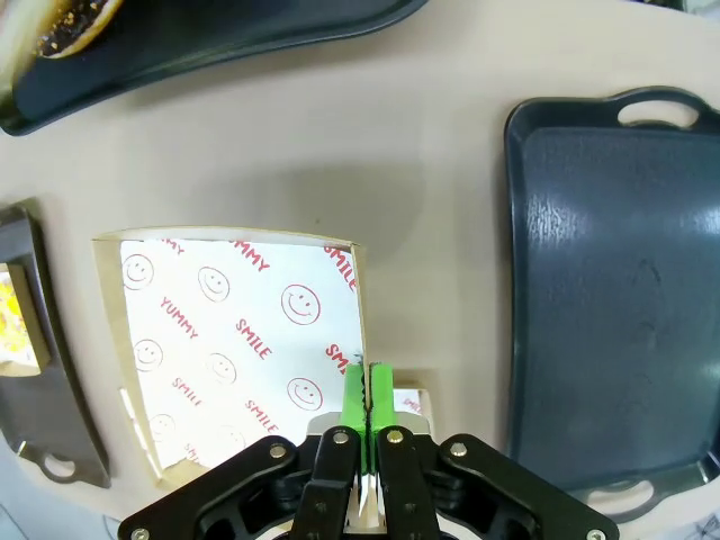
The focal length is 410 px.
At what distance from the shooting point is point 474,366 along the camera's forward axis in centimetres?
33.6

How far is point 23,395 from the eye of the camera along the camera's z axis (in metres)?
0.45

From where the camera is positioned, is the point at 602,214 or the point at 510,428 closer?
the point at 602,214

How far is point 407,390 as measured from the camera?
34.1 centimetres

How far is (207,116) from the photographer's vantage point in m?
0.32

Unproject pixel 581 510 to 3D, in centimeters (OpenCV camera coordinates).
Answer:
(4.7, 4.9, 6.8)

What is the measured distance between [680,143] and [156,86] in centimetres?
46.8

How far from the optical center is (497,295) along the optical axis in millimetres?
319

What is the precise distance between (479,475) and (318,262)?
0.09 m

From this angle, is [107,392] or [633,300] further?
[107,392]

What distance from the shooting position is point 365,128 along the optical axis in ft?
0.99

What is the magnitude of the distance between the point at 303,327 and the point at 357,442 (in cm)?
6.0

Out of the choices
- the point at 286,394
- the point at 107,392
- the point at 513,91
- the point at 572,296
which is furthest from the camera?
the point at 107,392

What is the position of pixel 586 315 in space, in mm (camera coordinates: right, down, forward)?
(189, 31, 305)

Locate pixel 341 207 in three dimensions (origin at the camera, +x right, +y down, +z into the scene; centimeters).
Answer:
(-1.5, -5.6, 32.0)

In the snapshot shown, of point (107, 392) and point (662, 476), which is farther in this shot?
point (107, 392)

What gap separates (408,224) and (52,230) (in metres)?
0.39

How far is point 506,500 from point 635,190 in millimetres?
300

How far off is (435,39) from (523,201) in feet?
0.47

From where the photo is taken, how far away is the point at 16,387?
0.45m

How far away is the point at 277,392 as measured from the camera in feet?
0.53

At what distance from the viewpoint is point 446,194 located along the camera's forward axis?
0.31 meters

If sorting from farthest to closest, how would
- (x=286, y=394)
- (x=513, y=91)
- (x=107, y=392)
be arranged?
(x=107, y=392), (x=513, y=91), (x=286, y=394)
